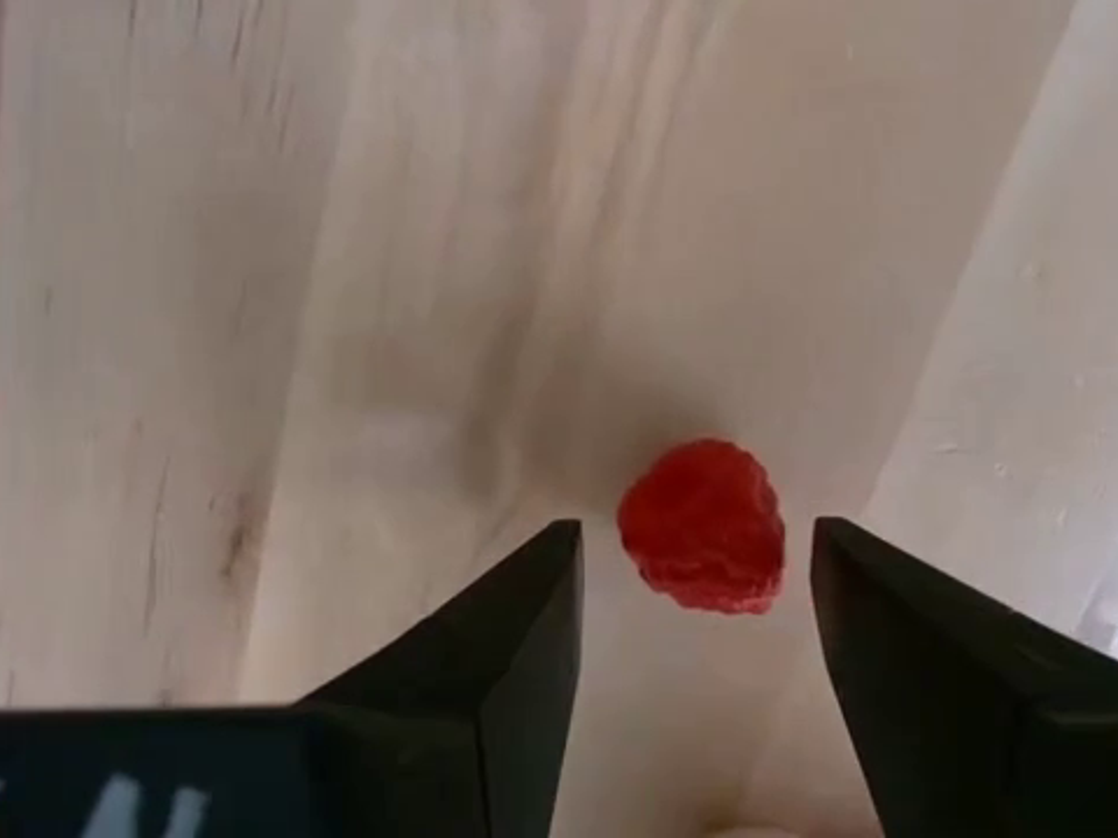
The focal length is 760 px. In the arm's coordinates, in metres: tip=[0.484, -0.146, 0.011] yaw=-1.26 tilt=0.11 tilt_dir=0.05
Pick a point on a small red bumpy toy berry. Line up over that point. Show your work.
Small red bumpy toy berry: pixel (697, 513)
Where the gripper would land: (710, 548)
Error right in the picture ≈ -0.002 m
Error up in the picture ≈ 0.005 m
Picture right, in the arm's axes = (cos(yaw), sin(yaw)) = (cos(-1.26), sin(-1.26)) = (0.306, -0.952)
Picture up, in the arm's axes = (-sin(yaw), cos(yaw)) = (0.952, 0.306)
Move = error right · picture right + error up · picture up = -0.002 · (0.306, -0.952) + 0.005 · (0.952, 0.306) = (0.004, 0.003) m
New position = tip + move = (0.484, -0.146) + (0.004, 0.003) = (0.488, -0.143) m
Distance to move = √(0.004² + 0.003²) = 0.005 m
Lined up to begin with (within 0.02 m)? 0.005 < 0.02, so yes
